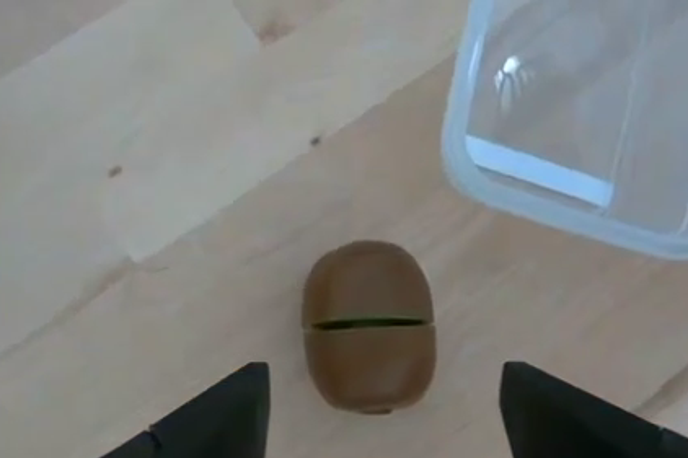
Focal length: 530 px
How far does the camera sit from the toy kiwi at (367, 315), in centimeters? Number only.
18.6
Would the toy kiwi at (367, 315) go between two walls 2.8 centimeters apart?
nope
